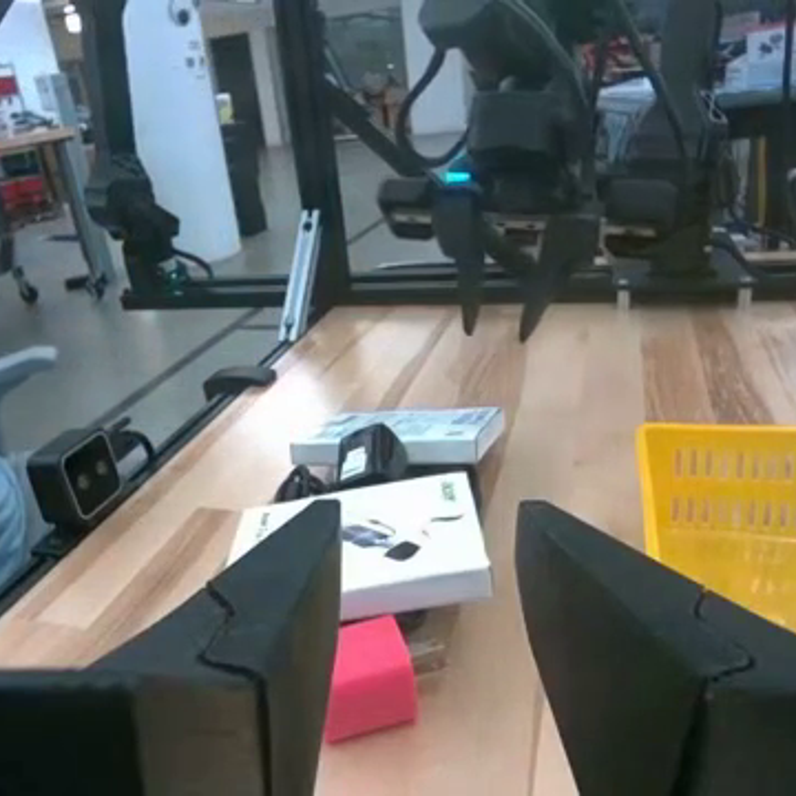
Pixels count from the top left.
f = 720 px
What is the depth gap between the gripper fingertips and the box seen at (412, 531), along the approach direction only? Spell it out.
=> one hundred eighty-nine millimetres
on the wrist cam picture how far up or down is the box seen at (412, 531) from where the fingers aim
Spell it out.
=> one hundred twelve millimetres down
